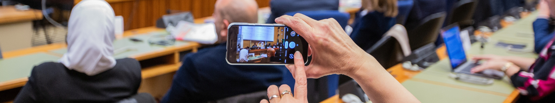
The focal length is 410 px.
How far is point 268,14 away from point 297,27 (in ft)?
11.3

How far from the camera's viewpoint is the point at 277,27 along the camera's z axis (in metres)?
0.84

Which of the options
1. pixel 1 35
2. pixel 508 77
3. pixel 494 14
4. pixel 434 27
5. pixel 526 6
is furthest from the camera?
pixel 526 6

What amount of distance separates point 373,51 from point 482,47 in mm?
1476

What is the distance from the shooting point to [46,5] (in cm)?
411

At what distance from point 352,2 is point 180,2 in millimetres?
2525

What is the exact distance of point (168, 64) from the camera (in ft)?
10.0

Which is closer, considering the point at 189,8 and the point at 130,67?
the point at 130,67

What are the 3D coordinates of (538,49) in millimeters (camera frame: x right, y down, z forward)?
(1739, -14, 2748)

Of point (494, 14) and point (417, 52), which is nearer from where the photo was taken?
point (417, 52)

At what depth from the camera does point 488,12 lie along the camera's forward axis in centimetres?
493

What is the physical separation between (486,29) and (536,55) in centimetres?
119

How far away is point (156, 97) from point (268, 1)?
150 inches

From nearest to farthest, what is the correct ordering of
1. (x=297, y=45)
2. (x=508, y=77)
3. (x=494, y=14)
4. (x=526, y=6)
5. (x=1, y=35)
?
(x=297, y=45)
(x=508, y=77)
(x=1, y=35)
(x=494, y=14)
(x=526, y=6)

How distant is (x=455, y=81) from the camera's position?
6.58ft

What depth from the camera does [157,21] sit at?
3730 millimetres

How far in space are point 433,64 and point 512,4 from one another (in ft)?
14.2

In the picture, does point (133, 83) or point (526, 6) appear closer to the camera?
point (133, 83)

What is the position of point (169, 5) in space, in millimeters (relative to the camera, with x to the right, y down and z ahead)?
(-1372, -580, 5250)

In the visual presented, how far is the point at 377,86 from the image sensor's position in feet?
2.86

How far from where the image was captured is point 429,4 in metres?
3.42

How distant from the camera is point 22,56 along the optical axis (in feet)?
8.07

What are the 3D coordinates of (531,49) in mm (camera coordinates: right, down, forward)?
(1916, -19, 3104)
